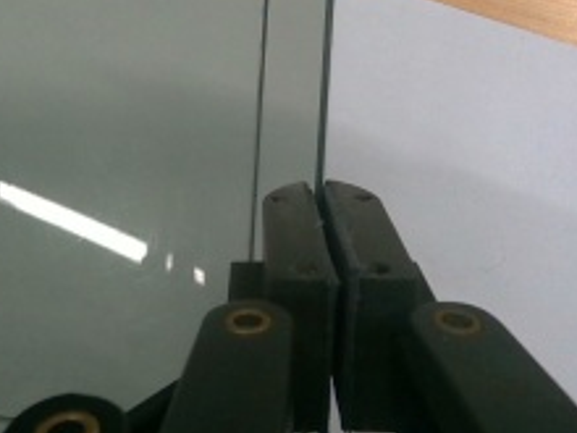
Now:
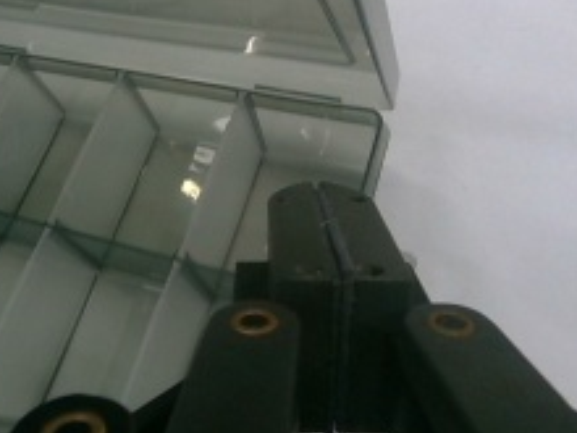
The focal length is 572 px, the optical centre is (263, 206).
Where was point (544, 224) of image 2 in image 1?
out of view
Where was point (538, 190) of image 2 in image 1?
out of view
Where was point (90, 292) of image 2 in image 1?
out of view
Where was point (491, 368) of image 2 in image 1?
on the gripper
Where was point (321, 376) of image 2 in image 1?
on the gripper
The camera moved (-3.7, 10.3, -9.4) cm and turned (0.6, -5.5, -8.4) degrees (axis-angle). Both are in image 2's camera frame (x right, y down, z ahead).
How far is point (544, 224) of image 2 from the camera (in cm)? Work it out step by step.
In image 1: out of view, so can't triangulate
Depth by eye ≈ 20.4 cm
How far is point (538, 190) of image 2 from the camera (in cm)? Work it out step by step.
In image 1: out of view, so can't triangulate
Depth by eye ≈ 21.0 cm
